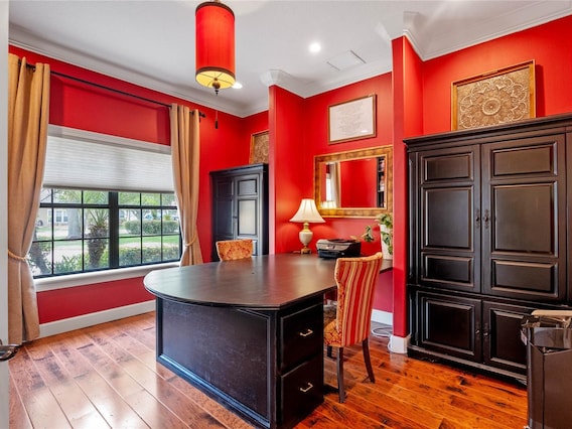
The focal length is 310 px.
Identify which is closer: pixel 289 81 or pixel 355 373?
pixel 355 373

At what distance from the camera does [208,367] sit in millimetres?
2211

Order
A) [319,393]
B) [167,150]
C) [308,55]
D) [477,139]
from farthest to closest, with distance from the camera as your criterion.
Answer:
[167,150], [308,55], [477,139], [319,393]

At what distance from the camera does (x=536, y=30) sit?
8.82 ft

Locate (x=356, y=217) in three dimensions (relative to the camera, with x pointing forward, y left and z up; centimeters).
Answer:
(382, -88, -3)

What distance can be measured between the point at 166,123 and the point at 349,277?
11.2 ft

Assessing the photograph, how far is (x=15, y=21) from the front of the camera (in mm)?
2863

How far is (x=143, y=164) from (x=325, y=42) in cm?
262

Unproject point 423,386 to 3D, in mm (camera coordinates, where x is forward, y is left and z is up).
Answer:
(2308, -1027, -1281)

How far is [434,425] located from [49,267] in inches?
151

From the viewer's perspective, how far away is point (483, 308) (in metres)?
2.45

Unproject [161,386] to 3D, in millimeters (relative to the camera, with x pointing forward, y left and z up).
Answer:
(2323, 920, -1274)

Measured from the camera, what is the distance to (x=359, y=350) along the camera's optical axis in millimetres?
2916

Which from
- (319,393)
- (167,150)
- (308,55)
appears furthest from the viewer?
(167,150)

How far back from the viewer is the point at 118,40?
3.20 metres

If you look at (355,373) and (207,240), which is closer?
(355,373)

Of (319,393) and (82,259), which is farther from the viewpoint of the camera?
(82,259)

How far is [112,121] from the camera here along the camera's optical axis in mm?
3728

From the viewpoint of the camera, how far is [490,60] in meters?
2.91

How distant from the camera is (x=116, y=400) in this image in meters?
2.16

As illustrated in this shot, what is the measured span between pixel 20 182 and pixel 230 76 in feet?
8.00

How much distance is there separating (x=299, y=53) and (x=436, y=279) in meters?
2.71

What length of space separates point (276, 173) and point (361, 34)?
1758 mm
